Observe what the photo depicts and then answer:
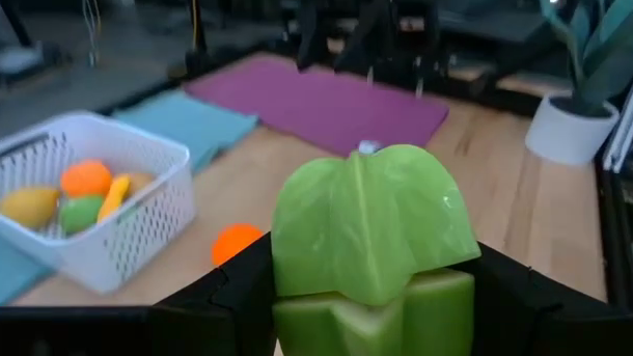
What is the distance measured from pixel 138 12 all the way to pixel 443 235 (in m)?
5.389

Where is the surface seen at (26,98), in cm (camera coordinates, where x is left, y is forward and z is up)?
(217.5, 252.5, 59.8)

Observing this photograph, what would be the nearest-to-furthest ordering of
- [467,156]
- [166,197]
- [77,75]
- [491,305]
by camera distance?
[491,305]
[166,197]
[467,156]
[77,75]

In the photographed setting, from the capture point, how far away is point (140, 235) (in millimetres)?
309

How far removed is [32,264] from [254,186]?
0.240 m

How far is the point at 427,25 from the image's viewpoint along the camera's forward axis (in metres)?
0.343

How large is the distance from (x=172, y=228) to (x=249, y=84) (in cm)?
41.5

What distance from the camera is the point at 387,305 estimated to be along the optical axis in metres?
0.071

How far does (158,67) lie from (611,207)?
10.845 feet

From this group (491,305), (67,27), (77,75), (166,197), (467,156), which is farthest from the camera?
(67,27)

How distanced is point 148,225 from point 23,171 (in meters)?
0.181

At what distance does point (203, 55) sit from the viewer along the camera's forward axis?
0.738m

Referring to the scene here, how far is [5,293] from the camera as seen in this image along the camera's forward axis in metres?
0.307

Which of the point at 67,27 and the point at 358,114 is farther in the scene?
the point at 67,27

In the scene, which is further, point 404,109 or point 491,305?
point 404,109

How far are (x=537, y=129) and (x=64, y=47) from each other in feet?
13.923

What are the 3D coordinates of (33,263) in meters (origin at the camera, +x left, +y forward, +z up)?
(0.281, 0.333, -0.085)

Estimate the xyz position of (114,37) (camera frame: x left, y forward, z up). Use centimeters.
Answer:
(219.4, 365.7, 152.2)

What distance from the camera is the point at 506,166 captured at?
48.7cm

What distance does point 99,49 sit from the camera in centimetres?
336.4

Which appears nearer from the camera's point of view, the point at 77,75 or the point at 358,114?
the point at 358,114

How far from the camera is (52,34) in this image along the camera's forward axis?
3.630 meters

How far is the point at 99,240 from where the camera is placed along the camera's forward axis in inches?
10.71
